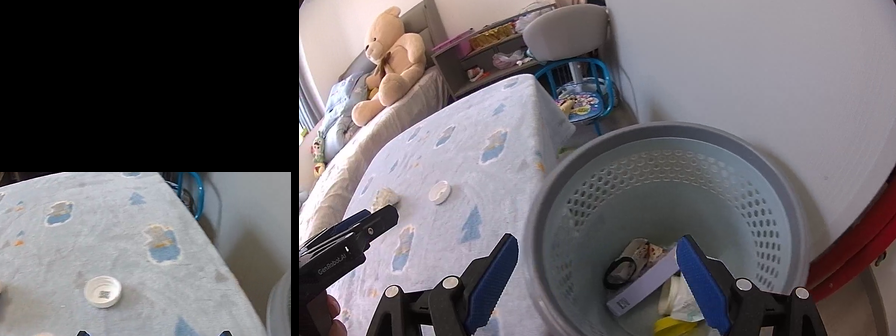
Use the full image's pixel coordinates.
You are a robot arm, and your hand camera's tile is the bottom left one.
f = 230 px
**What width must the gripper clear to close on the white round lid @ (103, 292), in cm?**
The breadth of the white round lid @ (103, 292) is about 4.5 cm.

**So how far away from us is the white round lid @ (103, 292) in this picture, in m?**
The range from the camera to the white round lid @ (103, 292) is 0.264 m.

